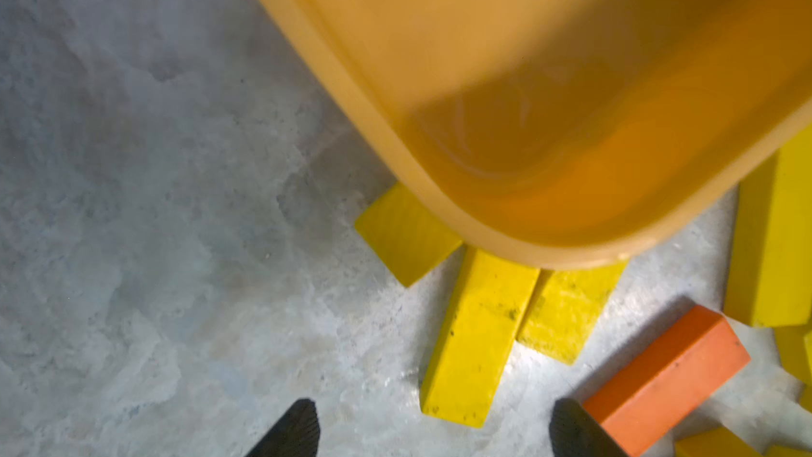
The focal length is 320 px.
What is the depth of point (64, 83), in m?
0.118
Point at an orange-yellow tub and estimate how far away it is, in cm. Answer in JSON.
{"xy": [570, 79], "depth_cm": 13.3}
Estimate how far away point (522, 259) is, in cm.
8.0
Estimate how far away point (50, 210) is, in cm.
12.4
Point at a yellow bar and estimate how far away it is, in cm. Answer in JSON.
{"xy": [493, 292], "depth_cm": 13.3}
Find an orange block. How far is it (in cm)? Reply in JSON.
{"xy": [691, 360], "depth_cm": 14.7}
